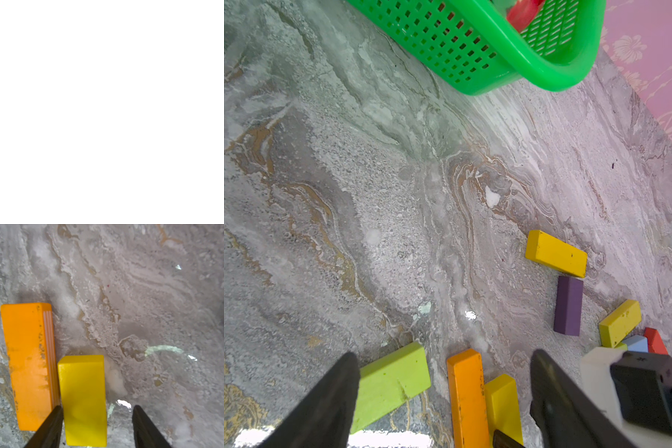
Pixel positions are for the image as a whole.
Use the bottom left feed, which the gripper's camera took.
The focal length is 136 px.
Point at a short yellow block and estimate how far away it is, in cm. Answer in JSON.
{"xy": [82, 395], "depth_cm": 9.1}
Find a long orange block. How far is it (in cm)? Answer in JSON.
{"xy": [28, 364], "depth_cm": 9.1}
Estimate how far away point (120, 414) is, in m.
0.108
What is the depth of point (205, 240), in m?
0.081
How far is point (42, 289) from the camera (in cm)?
9.5
